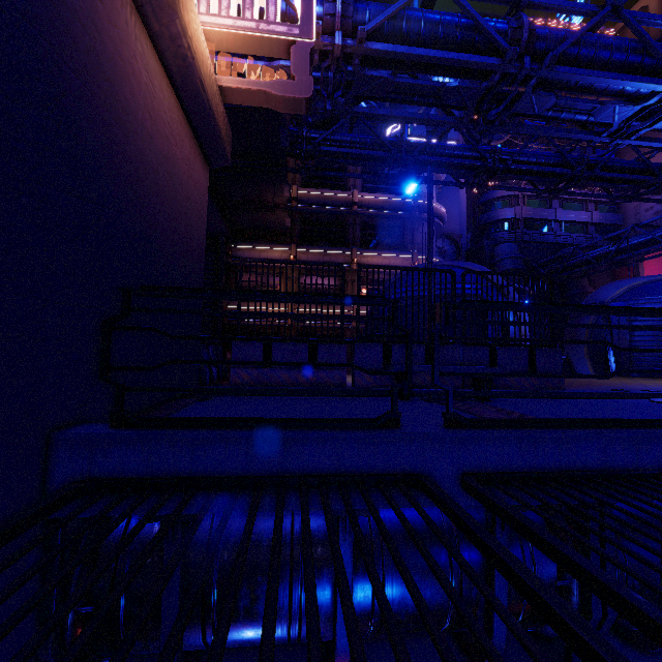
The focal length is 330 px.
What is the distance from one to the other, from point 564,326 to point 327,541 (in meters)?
3.27

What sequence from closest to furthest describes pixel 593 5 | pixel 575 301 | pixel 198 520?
pixel 198 520 → pixel 593 5 → pixel 575 301

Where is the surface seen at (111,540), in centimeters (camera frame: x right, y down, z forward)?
(-206, 196, 310)

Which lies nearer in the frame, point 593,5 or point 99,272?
point 99,272

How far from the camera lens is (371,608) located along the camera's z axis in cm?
319

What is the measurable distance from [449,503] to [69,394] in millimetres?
3279

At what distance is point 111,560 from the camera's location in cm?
171

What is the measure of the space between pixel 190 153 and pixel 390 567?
22.5 ft

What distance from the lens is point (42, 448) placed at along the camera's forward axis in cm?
262

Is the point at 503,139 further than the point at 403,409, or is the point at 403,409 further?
the point at 503,139

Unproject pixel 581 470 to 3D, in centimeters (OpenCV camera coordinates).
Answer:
(241, 133, 317)

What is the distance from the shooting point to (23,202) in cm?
237

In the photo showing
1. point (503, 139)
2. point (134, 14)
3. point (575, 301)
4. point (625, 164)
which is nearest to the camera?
point (134, 14)

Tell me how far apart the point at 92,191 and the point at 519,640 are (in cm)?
435

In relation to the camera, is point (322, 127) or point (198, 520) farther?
point (322, 127)

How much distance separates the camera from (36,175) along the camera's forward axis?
248 centimetres

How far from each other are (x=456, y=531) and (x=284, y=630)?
6.34ft

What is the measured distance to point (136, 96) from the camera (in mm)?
3922

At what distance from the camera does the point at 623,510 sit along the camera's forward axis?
243 cm

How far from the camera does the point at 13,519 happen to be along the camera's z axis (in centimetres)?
203

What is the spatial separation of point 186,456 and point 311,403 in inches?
115

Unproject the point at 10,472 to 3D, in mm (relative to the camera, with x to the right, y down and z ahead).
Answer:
(-2254, 994, 2330)

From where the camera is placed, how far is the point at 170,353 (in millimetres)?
5258
